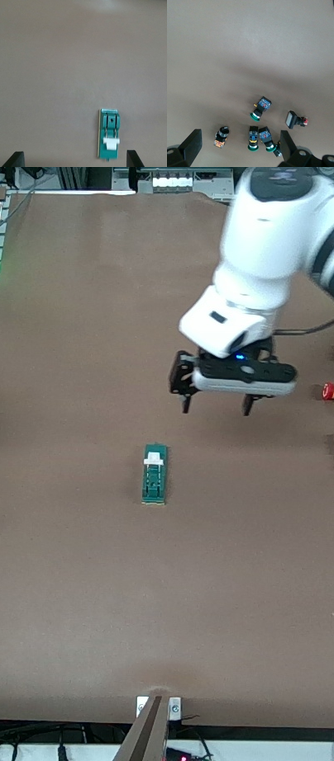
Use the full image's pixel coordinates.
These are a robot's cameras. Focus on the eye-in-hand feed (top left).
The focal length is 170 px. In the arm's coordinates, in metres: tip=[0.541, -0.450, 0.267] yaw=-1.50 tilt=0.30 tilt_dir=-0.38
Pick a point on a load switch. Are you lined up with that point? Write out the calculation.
Load switch: pixel (109, 133)
Where the gripper would land: (69, 134)
Error right in the image: about 0.095 m
Error up in the image: about 0.001 m
Image right, in the arm's axes = (cos(yaw), sin(yaw)) = (cos(-1.50), sin(-1.50)) = (0.071, -0.997)
Image up, in the arm's axes = (-sin(yaw), cos(yaw)) = (0.997, 0.071)
Move = error right * image right + error up * image up = 0.095 * (0.071, -0.997) + 0.001 * (0.997, 0.071) = (0.008, -0.095) m
Goal = tip + move = (0.541, -0.450) + (0.008, -0.095) = (0.549, -0.545) m
Length of the move = sqrt(0.008^2 + (-0.095)^2) = 0.095 m
Lined up (within 0.02 m)? 0.095 >= 0.02, so no
